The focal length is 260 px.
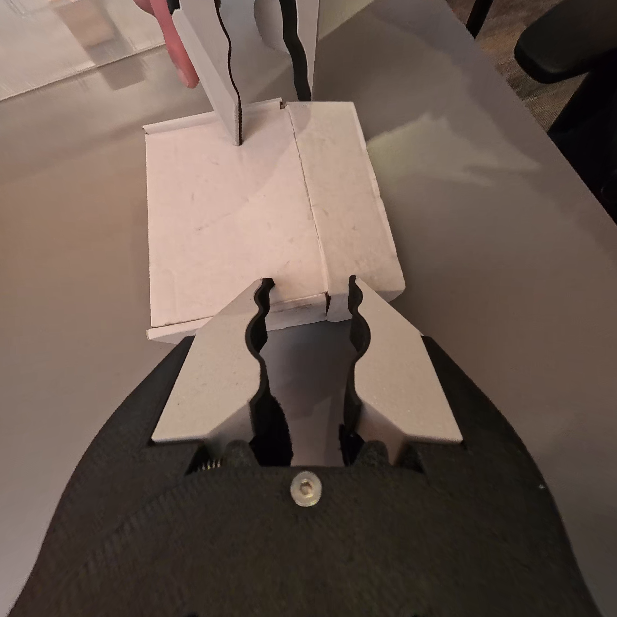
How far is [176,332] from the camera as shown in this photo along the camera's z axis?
5.73 inches

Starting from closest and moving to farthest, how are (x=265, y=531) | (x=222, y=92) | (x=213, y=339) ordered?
1. (x=265, y=531)
2. (x=213, y=339)
3. (x=222, y=92)

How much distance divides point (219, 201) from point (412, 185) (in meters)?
0.161

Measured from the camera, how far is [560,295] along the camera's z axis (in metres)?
0.190

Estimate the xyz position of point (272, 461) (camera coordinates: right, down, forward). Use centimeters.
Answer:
(-2.4, 10.2, 17.2)

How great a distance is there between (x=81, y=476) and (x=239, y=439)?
3.3 centimetres

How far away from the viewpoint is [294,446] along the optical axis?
174 mm

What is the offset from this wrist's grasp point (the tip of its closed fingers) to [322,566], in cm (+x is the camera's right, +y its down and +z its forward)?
(0.2, 5.6, -11.1)

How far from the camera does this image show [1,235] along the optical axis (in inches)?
9.26

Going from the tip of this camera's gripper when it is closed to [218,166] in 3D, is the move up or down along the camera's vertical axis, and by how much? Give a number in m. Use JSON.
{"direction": "up", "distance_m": 0.081}

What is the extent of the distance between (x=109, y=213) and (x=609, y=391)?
1.341 feet

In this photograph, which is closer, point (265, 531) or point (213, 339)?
point (265, 531)

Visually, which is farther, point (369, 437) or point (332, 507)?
point (369, 437)

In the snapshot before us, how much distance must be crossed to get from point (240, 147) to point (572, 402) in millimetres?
281

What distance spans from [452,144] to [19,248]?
15.62 inches

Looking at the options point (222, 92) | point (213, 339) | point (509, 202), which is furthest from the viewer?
point (509, 202)

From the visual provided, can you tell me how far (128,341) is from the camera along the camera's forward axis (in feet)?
0.662

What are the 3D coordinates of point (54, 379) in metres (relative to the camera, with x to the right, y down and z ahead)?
(-0.193, 0.054, 0.197)

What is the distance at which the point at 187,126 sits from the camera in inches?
7.34

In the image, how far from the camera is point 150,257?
6.31 inches

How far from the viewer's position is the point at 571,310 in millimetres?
186

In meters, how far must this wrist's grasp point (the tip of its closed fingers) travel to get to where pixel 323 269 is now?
0.012

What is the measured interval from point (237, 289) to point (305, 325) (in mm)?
63

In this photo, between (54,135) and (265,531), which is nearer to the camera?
(265,531)

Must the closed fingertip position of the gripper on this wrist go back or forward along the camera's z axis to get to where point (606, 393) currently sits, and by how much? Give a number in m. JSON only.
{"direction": "forward", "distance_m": 0.019}

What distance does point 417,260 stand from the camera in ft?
0.670

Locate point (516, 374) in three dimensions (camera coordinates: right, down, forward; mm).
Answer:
(143, 45, 177)
